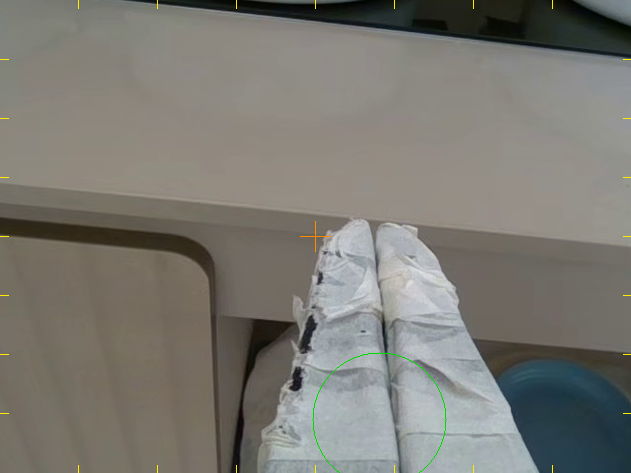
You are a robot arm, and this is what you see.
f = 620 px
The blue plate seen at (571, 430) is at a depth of 0.753 m.
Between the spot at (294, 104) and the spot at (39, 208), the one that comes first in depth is the spot at (39, 208).
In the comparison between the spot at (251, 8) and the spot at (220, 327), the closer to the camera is the spot at (220, 327).
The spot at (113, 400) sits 0.452 m from the camera.
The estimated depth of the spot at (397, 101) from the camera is 0.458 m.
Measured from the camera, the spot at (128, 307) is 0.388 m away.
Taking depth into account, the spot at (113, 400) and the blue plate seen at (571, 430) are 0.573 m apart.
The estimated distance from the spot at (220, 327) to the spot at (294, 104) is 0.164 m.
